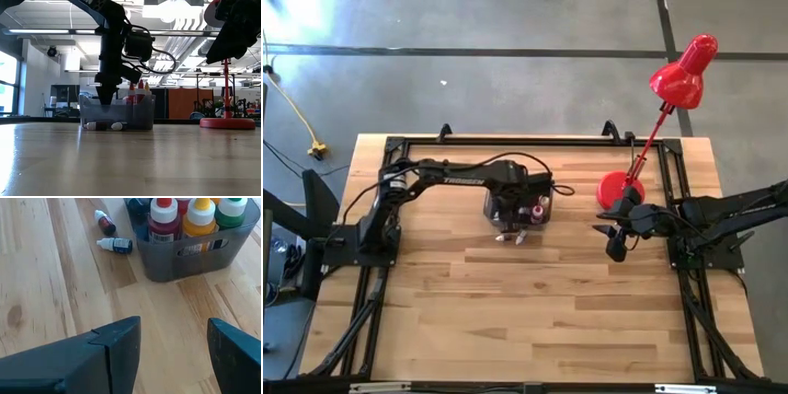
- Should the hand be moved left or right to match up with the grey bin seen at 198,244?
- Right
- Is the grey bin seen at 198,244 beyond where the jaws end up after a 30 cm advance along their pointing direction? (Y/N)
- N
